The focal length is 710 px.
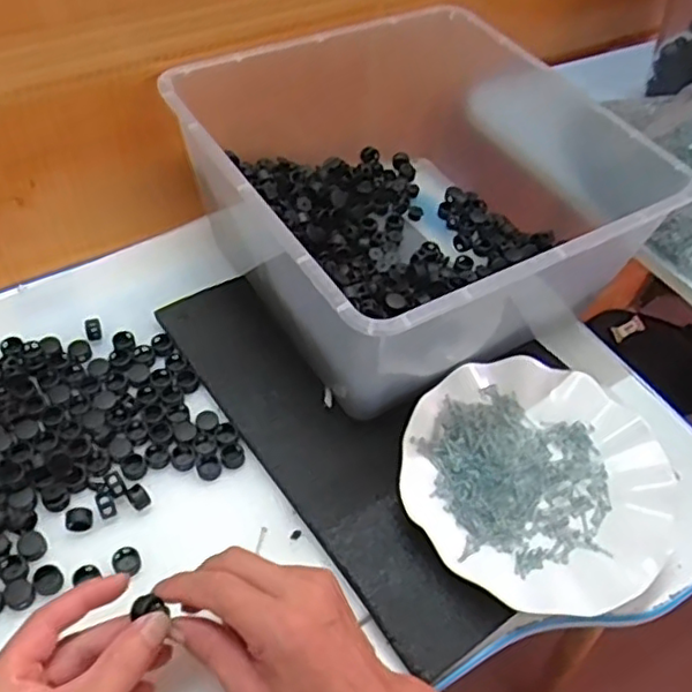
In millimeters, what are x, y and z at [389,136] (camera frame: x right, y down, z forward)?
(43, -208, 708)

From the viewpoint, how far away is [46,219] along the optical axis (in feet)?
1.896

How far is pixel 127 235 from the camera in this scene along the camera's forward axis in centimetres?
63.1

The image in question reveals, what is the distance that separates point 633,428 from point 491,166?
309 millimetres

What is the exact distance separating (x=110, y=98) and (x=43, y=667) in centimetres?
39.4

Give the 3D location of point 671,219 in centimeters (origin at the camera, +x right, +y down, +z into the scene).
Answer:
(26.5, -10.3, 58.2)

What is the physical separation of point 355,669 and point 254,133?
451mm

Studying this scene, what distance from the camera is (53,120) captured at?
1.722 ft

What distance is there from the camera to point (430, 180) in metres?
0.708

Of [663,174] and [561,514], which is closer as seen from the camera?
[561,514]

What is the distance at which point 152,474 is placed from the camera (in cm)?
49.0

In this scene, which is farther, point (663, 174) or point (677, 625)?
point (677, 625)

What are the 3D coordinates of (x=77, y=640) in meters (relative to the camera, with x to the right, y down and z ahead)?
(-0.145, 0.159, 0.380)

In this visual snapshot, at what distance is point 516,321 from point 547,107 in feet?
0.621

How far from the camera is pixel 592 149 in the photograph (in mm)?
595

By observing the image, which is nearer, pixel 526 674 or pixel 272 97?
pixel 272 97

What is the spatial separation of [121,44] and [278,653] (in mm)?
423

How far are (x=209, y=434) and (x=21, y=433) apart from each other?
13.1 centimetres

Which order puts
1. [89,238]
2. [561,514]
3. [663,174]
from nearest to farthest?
[561,514]
[663,174]
[89,238]

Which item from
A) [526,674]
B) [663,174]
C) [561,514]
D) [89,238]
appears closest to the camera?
[561,514]

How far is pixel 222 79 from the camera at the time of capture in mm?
569

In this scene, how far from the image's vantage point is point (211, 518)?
0.478 m

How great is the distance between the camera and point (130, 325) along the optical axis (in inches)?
22.21
